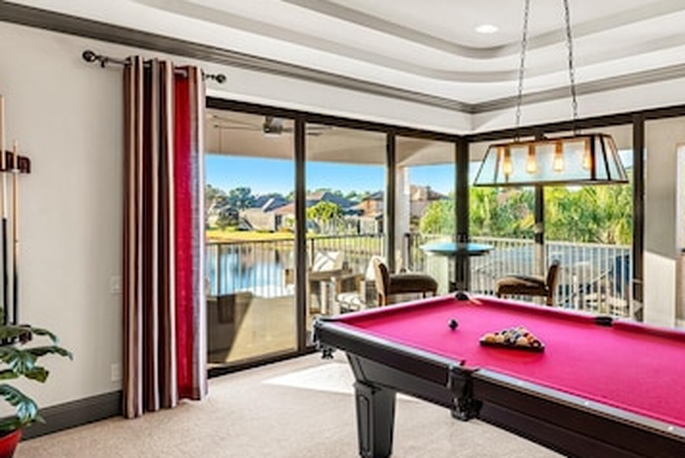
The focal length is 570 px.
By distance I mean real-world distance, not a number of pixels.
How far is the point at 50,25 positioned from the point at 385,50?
2310 mm

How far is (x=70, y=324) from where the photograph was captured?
4.15 m

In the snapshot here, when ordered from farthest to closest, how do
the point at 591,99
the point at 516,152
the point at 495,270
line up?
the point at 495,270, the point at 591,99, the point at 516,152

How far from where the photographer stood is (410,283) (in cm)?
528

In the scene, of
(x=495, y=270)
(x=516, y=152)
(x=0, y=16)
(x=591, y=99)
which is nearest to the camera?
(x=516, y=152)

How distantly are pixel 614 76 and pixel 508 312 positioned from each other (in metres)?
2.83

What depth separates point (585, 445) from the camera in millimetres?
1958

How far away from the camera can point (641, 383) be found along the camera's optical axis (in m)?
2.06

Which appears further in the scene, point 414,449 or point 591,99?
point 591,99

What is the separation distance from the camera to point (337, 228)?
5908mm

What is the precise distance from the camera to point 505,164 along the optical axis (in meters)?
3.08

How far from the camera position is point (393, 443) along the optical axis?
3464 mm

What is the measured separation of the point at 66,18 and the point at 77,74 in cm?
35

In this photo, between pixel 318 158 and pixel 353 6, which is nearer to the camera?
pixel 353 6

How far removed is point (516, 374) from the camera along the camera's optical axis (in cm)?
225

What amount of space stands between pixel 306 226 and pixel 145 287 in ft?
5.63

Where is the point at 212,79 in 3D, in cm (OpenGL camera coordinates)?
(-96, 115, -458)

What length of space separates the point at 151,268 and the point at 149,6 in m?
1.73

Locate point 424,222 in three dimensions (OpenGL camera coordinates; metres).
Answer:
(1.00, 0.08, -6.72)

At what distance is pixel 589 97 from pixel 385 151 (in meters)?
2.20

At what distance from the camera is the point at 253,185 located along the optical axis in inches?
207

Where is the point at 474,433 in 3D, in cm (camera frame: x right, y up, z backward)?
(86, -131, -359)

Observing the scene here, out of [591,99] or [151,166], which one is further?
[591,99]
